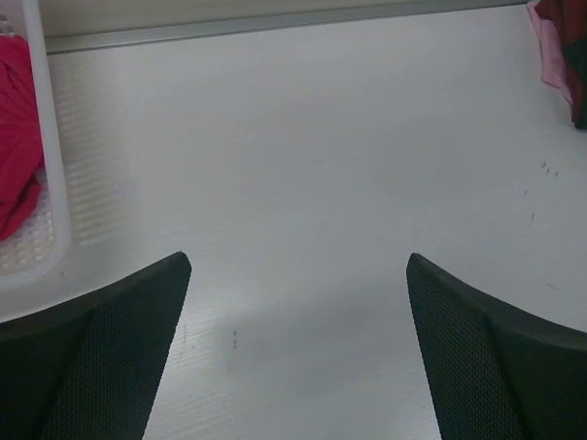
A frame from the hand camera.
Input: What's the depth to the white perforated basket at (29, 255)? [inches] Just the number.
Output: 15.8
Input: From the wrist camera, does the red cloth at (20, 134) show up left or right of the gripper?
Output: left
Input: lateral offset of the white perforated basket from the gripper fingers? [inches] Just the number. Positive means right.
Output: -11.6
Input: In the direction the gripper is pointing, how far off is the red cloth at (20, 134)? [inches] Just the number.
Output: 9.3
